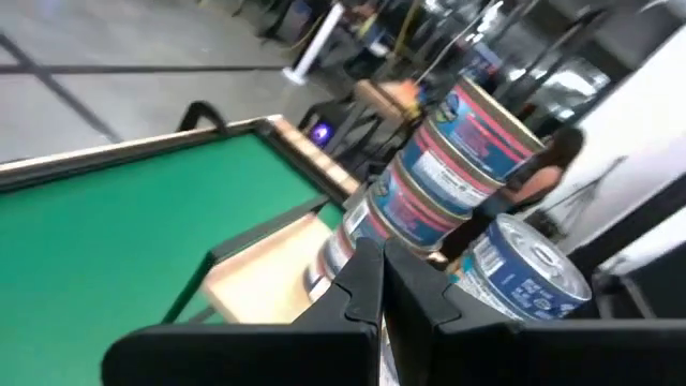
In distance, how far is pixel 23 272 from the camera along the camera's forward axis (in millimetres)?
358

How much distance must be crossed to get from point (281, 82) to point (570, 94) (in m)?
3.67

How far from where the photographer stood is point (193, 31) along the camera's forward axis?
342.5 cm

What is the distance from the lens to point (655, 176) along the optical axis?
4.31 meters

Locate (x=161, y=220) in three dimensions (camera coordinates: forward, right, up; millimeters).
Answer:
(510, -274, -35)

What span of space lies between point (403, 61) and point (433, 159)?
178.00 inches

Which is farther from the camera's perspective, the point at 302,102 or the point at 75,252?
the point at 302,102

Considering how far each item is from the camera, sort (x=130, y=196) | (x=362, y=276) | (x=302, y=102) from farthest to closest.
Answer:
(x=302, y=102) > (x=130, y=196) > (x=362, y=276)

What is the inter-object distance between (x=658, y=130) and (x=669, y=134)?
0.377ft

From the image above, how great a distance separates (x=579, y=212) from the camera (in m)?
4.79

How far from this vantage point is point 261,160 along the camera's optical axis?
2.597ft

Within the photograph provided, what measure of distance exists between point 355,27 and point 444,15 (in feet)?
3.63

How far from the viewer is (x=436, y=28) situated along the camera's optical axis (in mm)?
4166

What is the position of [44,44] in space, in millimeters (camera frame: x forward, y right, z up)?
(2005, -1763, 889)

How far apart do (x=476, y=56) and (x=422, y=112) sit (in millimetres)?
1651

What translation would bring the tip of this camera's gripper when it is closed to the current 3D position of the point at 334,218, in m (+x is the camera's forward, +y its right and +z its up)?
(0.682, -0.036, -0.030)

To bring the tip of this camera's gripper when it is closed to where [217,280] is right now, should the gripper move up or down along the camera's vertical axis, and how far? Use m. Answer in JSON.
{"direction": "down", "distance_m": 0.054}

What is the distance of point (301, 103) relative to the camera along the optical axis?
374.0 centimetres

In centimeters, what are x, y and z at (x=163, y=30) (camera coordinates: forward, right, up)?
(304.5, -162.2, 147.2)

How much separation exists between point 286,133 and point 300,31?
445.8 cm

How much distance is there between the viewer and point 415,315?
0.220 feet

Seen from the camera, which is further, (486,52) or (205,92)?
(486,52)

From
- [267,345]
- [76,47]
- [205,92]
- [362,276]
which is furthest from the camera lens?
[205,92]

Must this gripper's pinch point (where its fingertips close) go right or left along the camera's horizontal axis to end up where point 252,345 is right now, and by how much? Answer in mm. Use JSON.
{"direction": "left", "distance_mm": 20}

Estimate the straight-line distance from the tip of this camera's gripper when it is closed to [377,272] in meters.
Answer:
0.03

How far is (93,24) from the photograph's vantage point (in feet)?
8.10
